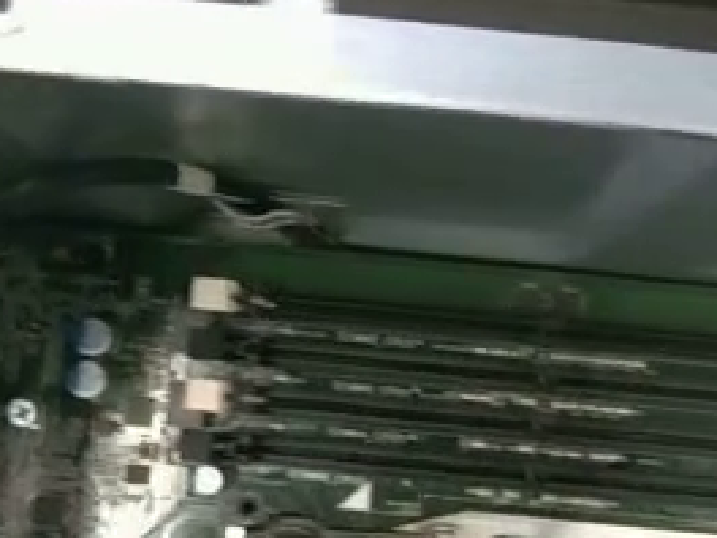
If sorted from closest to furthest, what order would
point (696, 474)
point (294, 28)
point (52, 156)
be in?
point (294, 28) → point (52, 156) → point (696, 474)

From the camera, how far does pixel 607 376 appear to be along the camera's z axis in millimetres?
226

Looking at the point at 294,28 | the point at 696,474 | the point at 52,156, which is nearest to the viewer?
the point at 294,28

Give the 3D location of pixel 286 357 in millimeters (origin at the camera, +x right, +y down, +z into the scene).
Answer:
(-15, 19, 229)

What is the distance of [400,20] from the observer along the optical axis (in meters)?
0.085

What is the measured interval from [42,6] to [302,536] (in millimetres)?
156

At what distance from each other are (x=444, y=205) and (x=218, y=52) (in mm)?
108

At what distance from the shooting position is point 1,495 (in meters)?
0.231

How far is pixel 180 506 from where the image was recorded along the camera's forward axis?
0.751 feet

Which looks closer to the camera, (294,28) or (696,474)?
(294,28)

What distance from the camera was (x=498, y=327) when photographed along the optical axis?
22.9 cm

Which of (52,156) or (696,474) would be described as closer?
(52,156)

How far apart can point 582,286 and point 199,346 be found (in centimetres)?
8.1

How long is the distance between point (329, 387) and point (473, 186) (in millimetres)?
70

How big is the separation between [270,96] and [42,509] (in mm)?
168

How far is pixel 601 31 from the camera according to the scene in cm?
8.4

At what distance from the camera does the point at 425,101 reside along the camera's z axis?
85 millimetres

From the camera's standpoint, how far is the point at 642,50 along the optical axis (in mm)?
84

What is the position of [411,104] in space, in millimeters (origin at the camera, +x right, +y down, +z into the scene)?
(4, -13, 85)

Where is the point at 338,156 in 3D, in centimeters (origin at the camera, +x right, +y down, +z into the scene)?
(-0.3, -1.7, 16.9)

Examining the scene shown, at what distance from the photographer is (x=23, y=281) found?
0.776 ft

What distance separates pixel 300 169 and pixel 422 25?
0.099m

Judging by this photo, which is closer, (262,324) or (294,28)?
(294,28)
